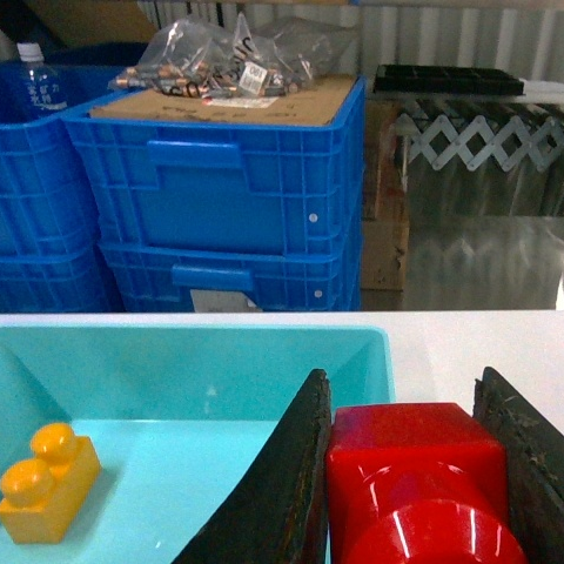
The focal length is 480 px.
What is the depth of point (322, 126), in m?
0.519
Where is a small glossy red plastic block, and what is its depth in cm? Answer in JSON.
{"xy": [417, 488], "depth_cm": 7.1}
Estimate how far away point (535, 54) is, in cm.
184.9
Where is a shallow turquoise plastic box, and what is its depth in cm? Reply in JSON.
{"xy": [178, 405], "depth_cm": 41.0}
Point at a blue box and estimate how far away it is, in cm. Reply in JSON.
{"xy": [178, 185], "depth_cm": 55.8}
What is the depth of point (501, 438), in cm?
8.9
